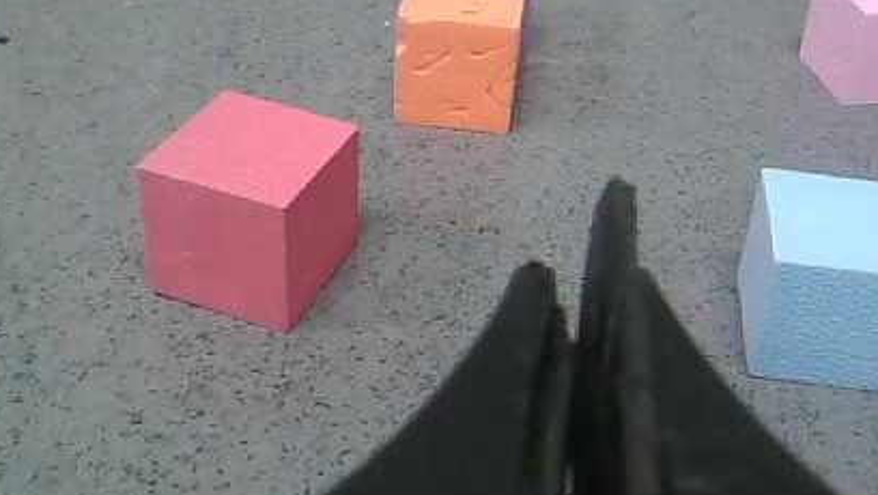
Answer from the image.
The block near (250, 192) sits 38 centimetres from the camera.
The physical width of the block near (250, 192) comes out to 9 centimetres.
